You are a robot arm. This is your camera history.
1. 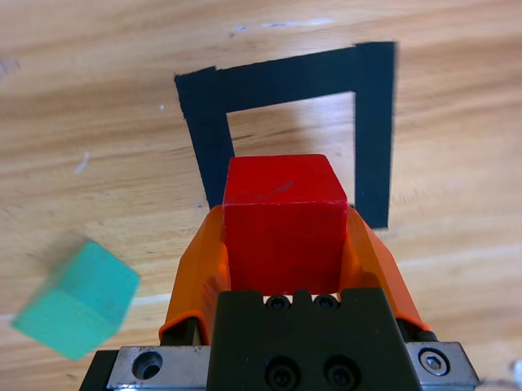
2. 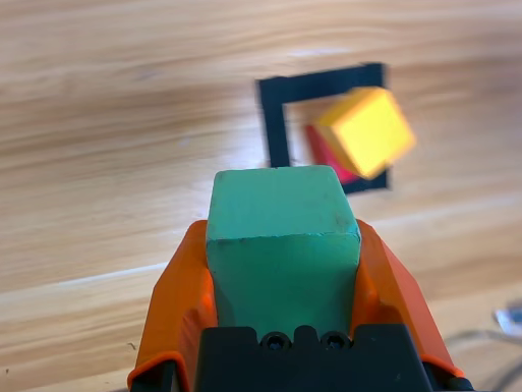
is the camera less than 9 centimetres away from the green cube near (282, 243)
no
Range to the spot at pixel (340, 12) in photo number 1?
13.8 centimetres
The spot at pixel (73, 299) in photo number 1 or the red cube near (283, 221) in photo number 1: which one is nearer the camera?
the red cube near (283, 221) in photo number 1
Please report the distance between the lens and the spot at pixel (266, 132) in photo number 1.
16.2 centimetres
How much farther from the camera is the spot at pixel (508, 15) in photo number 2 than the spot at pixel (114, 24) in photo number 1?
18.3 centimetres
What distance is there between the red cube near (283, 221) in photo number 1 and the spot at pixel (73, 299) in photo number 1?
11.7 centimetres
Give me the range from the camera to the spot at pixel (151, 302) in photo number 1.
21.3 centimetres
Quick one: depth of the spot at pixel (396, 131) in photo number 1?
16.3 centimetres
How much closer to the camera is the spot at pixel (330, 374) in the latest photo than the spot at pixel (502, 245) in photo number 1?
12.8 centimetres
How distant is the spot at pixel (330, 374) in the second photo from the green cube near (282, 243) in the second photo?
4.5 centimetres
